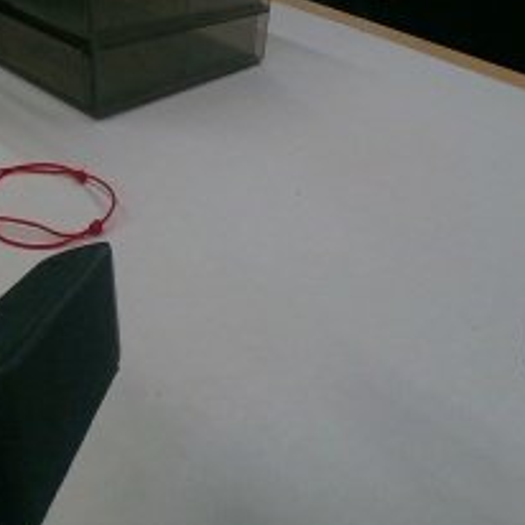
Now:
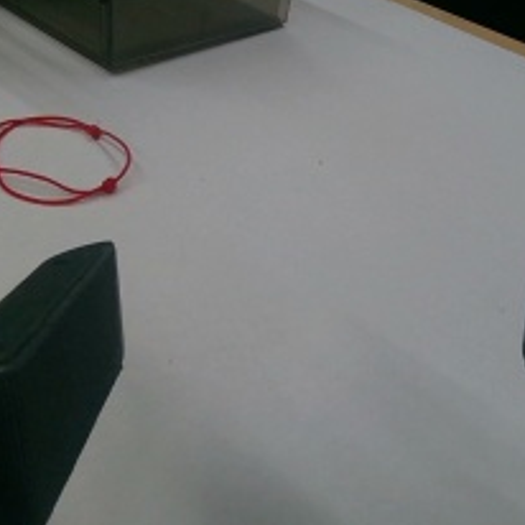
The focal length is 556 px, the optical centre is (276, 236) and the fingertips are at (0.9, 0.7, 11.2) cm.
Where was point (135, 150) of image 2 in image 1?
[120, 191]
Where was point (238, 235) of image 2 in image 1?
[220, 268]
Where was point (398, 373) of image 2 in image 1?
[383, 393]
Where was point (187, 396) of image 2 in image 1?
[174, 425]
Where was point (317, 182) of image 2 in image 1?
[297, 212]
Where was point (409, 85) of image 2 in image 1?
[383, 113]
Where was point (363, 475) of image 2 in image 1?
[348, 493]
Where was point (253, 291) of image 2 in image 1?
[236, 322]
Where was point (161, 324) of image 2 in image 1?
[147, 359]
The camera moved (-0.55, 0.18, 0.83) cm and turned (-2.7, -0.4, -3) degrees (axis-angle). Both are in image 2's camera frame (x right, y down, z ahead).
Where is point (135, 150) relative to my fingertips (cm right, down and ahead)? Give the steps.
In image 1: (120, 191)
Lens distortion: small
Without the rotation = (120, 191) rotated by (2.7, 0.4, 3) degrees = (127, 157)
Disparity in x = 127 - 135 = -8 px, too small to triangulate
Estimated depth ≈ 22.1 cm
Right of the camera = (x - centre x) * depth / focal length = (135 - 276) * 22.1 / 556 = -5.6 cm
Down from the camera = (y - centre y) * depth / focal length = (150 - 236) * 22.1 / 556 = -3.4 cm
From the fingertips = (right, down, depth) - fingertips = (-5.6, -3.4, 22.1) - (0.9, 0.7, 11.2) = (-6.5, -4.1, 10.9) cm
Between the fingers? no
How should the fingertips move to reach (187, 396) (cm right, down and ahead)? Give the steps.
In image 1: (174, 425)
Lens distortion: small
Without the rotation = (174, 425) rotated by (2.7, 0.4, 3) degrees = (171, 391)
Disparity in x = 171 - 187 = -16 px
Pixels from centre = 171 - 276 = -105 px
Depth = (focal length * move right - pixels from centre * move ahead) / disparity = (556 * (-0.55) - (-105) * 0.83) / (-16) = (-305.8 - (-87.15)) / (-16) = -218.65 / (-16) = 13.7 cm
Right of the camera = (x - centre x) * depth / focal length = (187 - 276) * 13.7 / 556 = -2.2 cm
Down from the camera = (y - centre y) * depth / focal length = (396 - 236) * 13.7 / 556 = 3.9 cm
From the fingertips = (right, down, depth) - fingertips = (-2.2, 3.9, 13.7) - (0.9, 0.7, 11.2) = (-3.1, 3.2, 2.5) cm
Between the fingers? no
